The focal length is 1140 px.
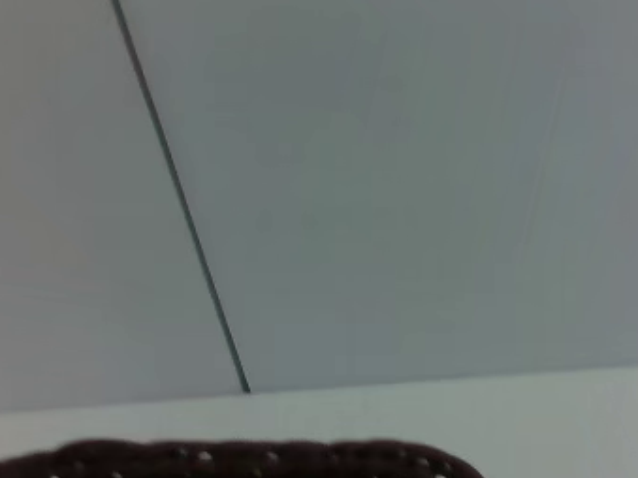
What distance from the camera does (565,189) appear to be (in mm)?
491

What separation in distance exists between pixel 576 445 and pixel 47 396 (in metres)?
0.29

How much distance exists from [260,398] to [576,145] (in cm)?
23.5

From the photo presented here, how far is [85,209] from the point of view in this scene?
54.1 cm

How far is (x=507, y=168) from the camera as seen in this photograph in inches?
19.27

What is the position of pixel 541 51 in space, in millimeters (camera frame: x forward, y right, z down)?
(456, 89, -75)

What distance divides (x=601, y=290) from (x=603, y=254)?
2.3cm

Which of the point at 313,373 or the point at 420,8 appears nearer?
the point at 420,8

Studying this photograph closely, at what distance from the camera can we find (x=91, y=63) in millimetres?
483

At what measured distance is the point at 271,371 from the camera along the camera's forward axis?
0.60 metres

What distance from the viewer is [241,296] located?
0.56 meters

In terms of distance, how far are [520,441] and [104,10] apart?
27.5cm

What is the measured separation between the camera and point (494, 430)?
55.4 centimetres

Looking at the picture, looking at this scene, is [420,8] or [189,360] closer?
[420,8]

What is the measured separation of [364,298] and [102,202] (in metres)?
0.13

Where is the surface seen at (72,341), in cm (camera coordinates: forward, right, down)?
(60.6, -13.0, 5.4)

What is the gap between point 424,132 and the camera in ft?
1.60

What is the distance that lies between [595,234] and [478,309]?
7.2 cm

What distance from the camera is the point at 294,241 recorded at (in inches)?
20.96

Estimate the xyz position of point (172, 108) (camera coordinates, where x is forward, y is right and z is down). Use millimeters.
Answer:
(493, -63, -56)
